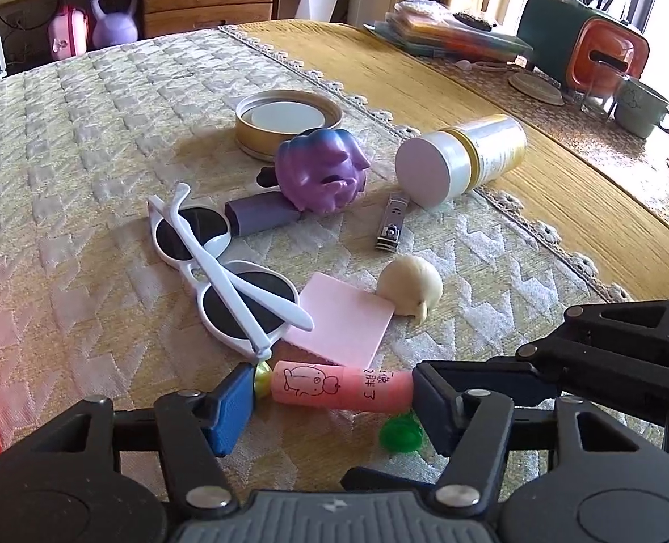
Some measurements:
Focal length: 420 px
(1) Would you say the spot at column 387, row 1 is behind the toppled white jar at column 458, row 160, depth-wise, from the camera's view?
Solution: Yes.
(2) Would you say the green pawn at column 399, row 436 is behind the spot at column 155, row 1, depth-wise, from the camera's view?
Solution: No.
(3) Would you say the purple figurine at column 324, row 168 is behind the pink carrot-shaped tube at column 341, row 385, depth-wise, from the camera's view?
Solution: Yes.
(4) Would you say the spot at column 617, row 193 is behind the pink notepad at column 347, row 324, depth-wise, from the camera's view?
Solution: Yes.
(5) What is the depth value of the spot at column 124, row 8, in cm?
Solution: About 117.8 centimetres.
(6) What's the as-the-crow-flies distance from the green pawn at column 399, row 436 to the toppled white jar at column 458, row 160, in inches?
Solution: About 6.4 inches.
